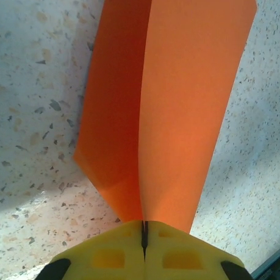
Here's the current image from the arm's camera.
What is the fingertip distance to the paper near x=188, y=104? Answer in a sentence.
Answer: The Euclidean distance from the gripper fingertips to the paper near x=188, y=104 is 67 mm.
